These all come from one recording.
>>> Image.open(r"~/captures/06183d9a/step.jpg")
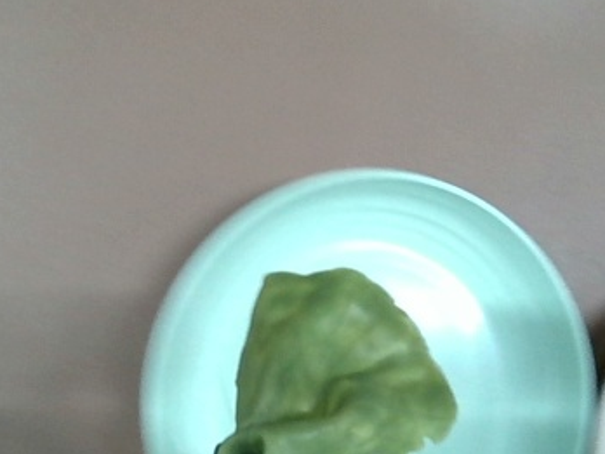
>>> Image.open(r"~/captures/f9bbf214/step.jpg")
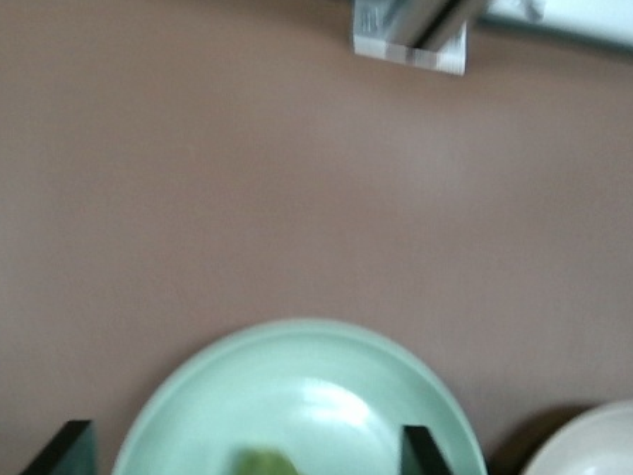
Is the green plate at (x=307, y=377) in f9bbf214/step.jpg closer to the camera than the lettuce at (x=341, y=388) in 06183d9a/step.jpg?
No
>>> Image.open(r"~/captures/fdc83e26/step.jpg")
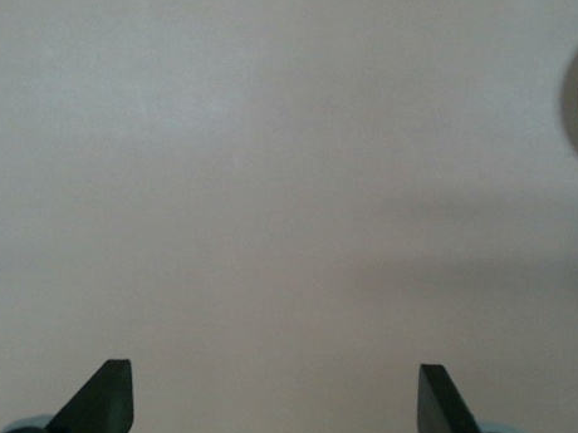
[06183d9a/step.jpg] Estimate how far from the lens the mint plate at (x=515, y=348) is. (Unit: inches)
12.6
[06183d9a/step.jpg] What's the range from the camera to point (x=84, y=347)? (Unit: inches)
11.6
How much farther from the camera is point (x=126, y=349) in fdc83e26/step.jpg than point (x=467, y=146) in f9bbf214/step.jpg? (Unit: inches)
12.0
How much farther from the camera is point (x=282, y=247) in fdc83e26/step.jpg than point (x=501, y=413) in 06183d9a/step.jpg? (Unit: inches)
12.0
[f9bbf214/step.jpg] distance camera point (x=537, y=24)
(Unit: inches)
14.9
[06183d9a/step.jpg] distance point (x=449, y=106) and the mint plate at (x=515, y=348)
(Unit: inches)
4.8
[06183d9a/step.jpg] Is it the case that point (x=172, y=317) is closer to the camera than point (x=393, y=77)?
Yes
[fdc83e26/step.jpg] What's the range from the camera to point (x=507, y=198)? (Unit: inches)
23.6
